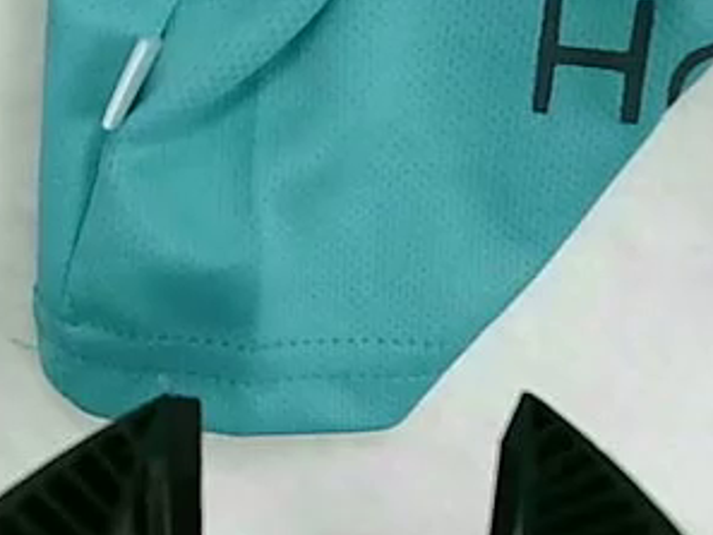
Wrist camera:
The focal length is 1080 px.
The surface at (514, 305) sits 8 inches from the camera.
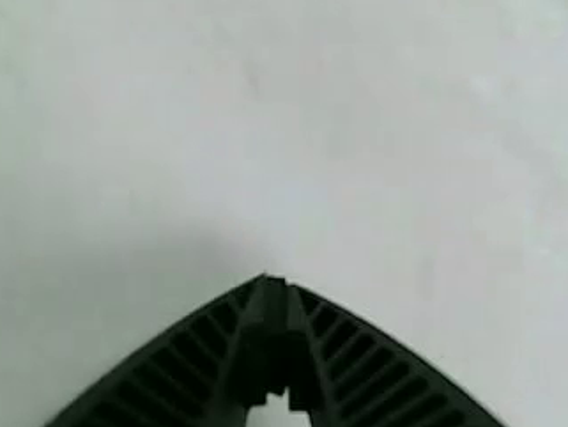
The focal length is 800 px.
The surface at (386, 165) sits 5 inches from the camera.
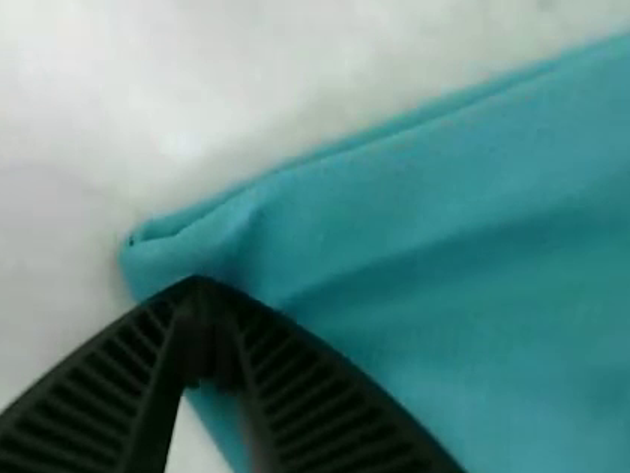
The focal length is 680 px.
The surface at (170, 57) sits 4 inches from the camera.
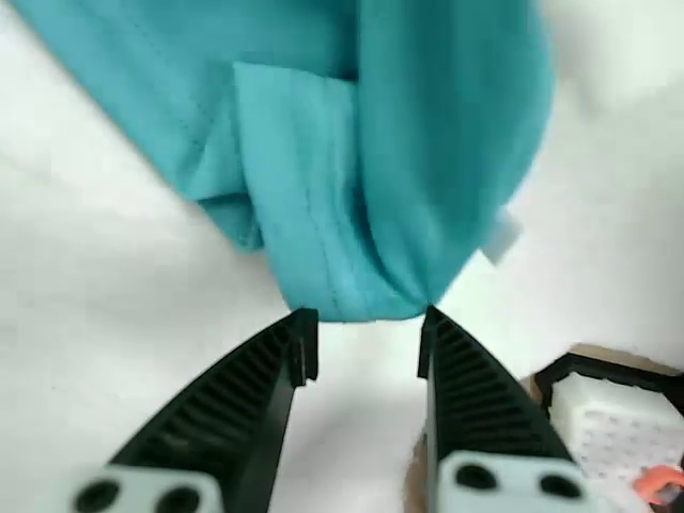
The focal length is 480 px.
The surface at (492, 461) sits 3 inches from the camera.
